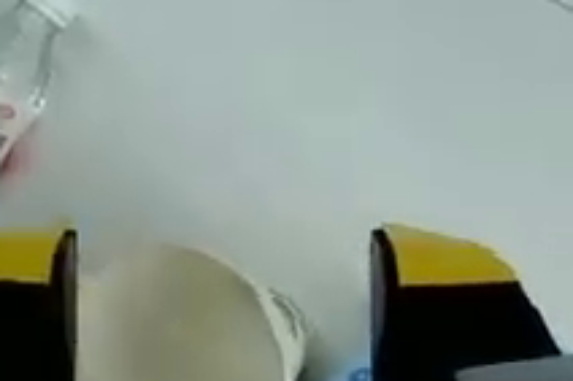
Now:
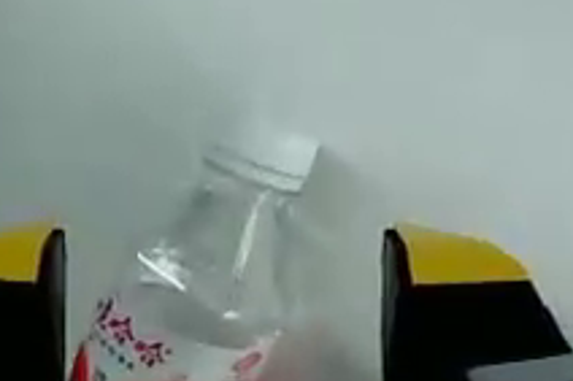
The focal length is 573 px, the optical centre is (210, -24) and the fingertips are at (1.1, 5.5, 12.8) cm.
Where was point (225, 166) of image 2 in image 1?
out of view
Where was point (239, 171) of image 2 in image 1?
[33, 2]
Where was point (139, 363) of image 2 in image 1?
out of view
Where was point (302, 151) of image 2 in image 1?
[70, 7]
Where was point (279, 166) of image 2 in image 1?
[55, 8]
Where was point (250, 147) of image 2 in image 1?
out of view
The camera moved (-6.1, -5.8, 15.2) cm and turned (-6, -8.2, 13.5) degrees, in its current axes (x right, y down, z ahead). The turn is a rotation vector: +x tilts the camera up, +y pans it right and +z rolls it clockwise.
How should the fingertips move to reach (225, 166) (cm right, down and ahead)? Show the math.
Same point in image 1: out of view, so can't triangulate
Depth by eye ≈ 16.2 cm
Right of the camera ≈ 0.4 cm
Down from the camera ≈ 5.6 cm
Offset = (right, down, depth) − fingertips = (0.4, 5.6, 16.2) − (1.1, 5.5, 12.8) = (-0.7, 0.1, 3.4) cm
Would closing now pinch that exact spot? no
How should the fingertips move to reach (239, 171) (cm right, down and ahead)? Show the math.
Same point in image 1: (33, 2)
Lens distortion: small
Corrected for the turn = (33, 2) rotated by (6, 8.2, -13.5) degrees = (123, -28)
Shift in y = -28 − 171 = -199 px
Pixels from centre = -28 − (-24) = -4 px
Depth = (focal length × move down − pixels from centre × move ahead) / shift = (573 × (-5.8) − (-4) × 15.2) / (-199) = (-3323.4 − (-60.8)) / (-199) = -3262.6 / (-199) = 16.4 cm
Right of the camera ≈ 0.9 cm
Down from the camera ≈ 5.8 cm
Offset = (right, down, depth) − fingertips = (0.9, 5.8, 16.4) − (1.1, 5.5, 12.8) = (-0.2, 0.3, 3.6) cm
Would closing now pinch that exact spot? no
